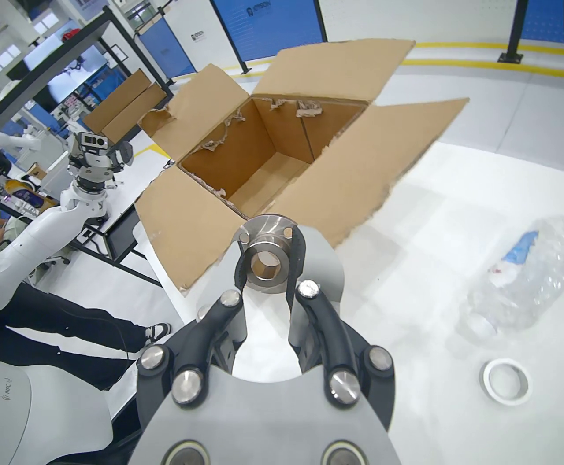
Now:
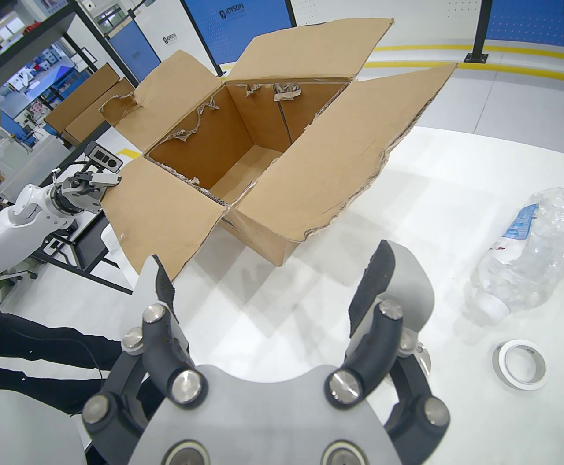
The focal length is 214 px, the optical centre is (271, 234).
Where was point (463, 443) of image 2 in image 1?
[447, 445]
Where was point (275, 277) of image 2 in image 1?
hidden
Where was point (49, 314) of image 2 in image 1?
[81, 297]
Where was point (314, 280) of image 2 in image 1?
hidden
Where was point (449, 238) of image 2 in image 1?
[454, 257]
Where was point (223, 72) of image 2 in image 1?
[248, 69]
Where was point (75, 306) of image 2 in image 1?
[104, 290]
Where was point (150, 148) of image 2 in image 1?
[182, 157]
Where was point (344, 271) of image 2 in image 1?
[352, 280]
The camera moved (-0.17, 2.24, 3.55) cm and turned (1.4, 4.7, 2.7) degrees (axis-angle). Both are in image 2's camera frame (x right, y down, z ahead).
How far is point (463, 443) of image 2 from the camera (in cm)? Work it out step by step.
In image 1: (447, 445)
Lens distortion: too large to triangulate
Depth ≈ 18.0 cm
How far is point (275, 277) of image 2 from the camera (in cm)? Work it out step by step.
In image 1: hidden, so can't triangulate
Depth ≈ 35.2 cm
